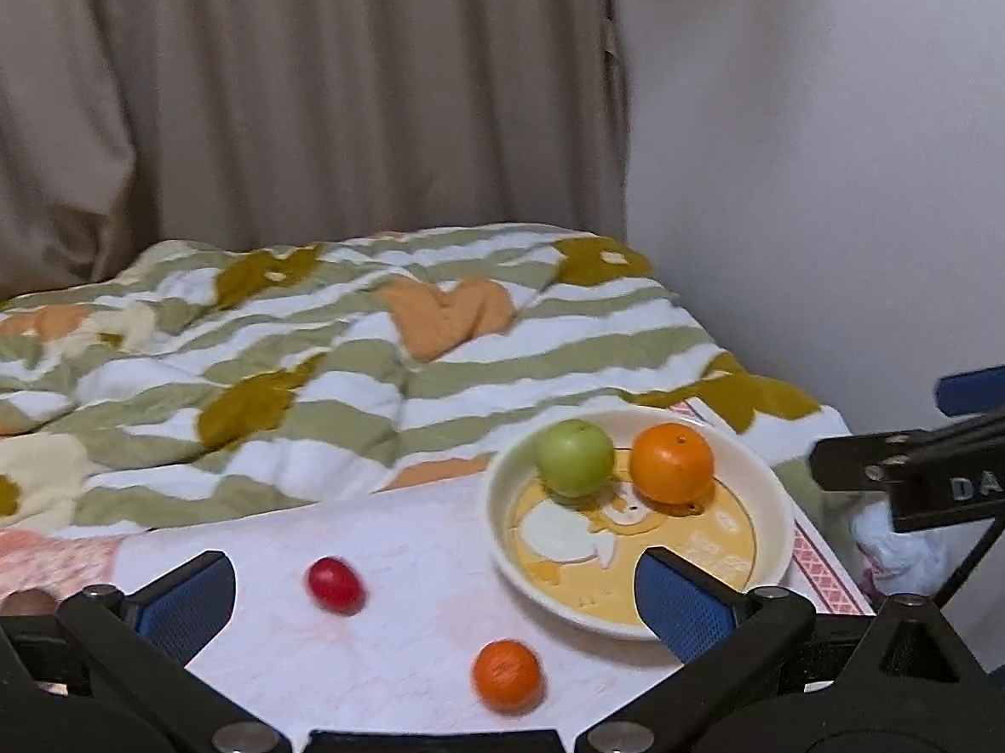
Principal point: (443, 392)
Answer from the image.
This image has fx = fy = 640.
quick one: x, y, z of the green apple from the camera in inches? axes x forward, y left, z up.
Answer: (15.8, -3.5, -1.1)
